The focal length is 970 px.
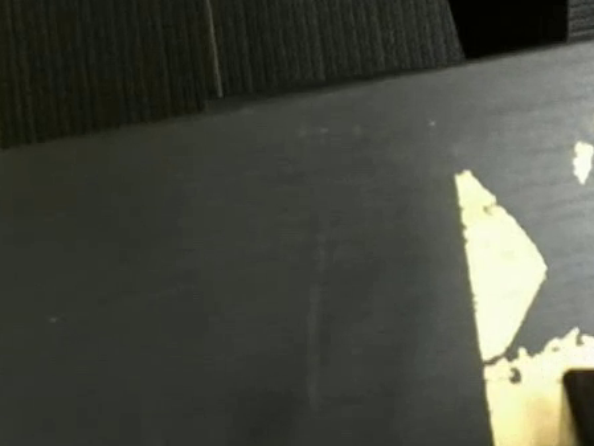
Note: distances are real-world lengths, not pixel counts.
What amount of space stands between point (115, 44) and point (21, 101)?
0.115 meters

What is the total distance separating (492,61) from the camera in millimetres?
219

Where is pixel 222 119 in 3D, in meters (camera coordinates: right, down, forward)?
(-0.016, -0.023, 0.232)

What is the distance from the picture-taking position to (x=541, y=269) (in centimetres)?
20.7

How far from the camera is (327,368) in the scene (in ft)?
0.704

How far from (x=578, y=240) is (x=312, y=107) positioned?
6.7cm

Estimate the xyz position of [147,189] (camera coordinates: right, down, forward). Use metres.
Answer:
(-0.033, -0.007, 0.232)

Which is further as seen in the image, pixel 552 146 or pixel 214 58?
pixel 214 58

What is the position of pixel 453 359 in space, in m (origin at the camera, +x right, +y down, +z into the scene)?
(0.034, 0.030, 0.208)

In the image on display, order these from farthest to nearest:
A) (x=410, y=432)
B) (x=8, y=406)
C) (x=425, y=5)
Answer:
(x=425, y=5) → (x=8, y=406) → (x=410, y=432)

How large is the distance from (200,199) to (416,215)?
0.050m

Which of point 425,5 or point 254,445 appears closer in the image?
point 254,445

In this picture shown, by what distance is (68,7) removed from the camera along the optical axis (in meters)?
1.096

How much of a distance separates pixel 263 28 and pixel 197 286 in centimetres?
84.5

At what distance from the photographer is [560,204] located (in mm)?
209

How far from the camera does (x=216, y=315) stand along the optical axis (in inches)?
8.78

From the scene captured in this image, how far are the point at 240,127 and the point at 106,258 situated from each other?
1.67 inches

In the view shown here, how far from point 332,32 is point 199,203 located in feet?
2.701

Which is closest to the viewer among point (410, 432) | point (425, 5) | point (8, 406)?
point (410, 432)

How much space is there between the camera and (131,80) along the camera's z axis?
106.5cm

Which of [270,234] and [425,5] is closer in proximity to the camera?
[270,234]

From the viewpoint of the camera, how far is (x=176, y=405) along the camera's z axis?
221 mm

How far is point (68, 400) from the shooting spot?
8.95 inches
